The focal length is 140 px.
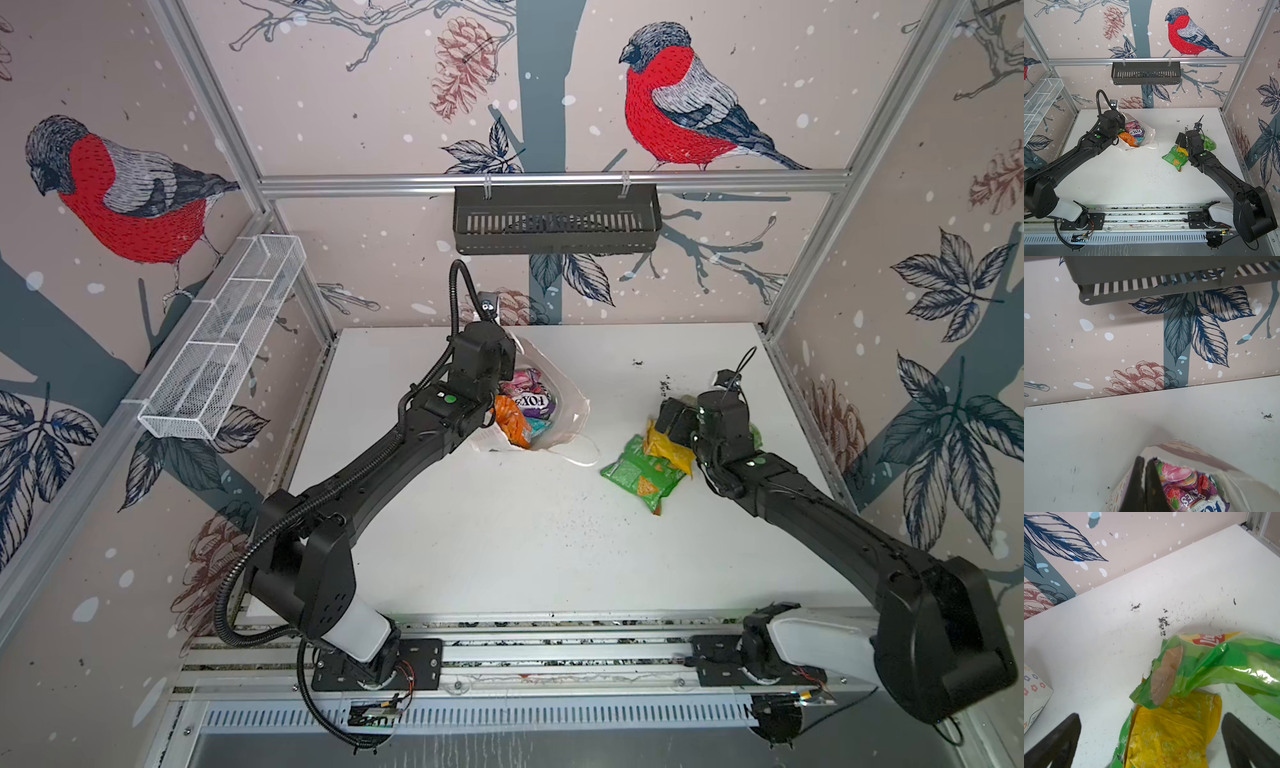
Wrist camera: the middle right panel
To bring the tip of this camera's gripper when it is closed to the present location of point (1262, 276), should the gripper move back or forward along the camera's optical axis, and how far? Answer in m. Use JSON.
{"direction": "forward", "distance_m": 0.107}

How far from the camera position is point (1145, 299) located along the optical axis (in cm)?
34.1

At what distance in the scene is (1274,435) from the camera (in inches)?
15.71

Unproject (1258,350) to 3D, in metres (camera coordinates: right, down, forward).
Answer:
(0.342, -0.102, 0.487)

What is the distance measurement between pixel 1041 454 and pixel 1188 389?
1.573 ft

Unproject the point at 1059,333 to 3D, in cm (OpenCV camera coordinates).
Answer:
(-24.3, -12.5, 36.0)

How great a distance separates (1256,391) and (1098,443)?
520 millimetres

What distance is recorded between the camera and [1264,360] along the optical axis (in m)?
0.514

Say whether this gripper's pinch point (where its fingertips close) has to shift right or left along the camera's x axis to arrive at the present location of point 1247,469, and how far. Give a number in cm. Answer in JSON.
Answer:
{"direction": "right", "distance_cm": 22.4}

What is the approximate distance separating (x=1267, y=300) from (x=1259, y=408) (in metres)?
0.278

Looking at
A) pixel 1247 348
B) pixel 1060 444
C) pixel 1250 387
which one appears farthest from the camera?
pixel 1250 387

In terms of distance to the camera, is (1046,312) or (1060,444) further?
(1060,444)

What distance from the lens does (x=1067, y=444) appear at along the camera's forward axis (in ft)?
1.300

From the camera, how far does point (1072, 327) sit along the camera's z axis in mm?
356

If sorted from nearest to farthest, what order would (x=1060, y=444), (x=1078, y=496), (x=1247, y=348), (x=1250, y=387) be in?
(x=1078, y=496) → (x=1060, y=444) → (x=1247, y=348) → (x=1250, y=387)

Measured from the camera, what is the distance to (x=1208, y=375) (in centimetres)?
52.5

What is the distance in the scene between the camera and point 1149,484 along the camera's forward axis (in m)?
0.072

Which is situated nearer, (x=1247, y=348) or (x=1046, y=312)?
(x=1046, y=312)

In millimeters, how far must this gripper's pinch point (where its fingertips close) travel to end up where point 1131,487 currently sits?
27

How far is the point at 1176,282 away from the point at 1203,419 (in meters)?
0.352

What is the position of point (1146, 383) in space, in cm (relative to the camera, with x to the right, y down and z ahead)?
(-2.0, -0.2, 51.4)

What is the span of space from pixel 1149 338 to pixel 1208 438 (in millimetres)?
302

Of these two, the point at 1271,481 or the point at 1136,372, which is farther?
the point at 1136,372

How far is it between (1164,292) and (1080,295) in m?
0.118

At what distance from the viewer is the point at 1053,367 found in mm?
421

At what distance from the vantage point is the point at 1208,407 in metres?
0.462

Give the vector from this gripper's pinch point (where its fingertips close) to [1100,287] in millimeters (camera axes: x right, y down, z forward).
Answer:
(-66, -175, 99)
